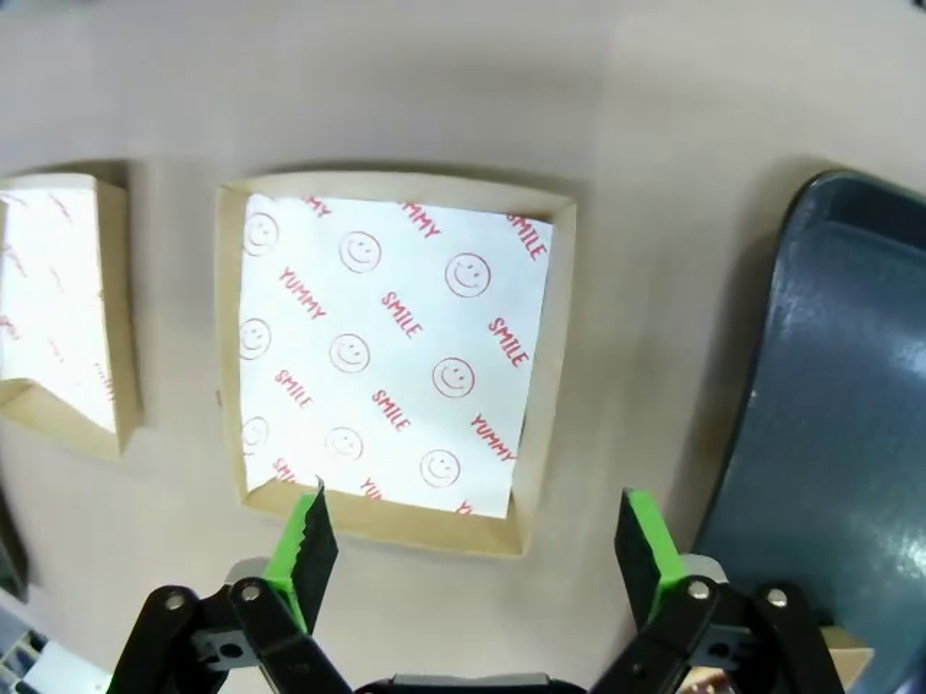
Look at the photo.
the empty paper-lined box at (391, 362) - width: 5.5 inches
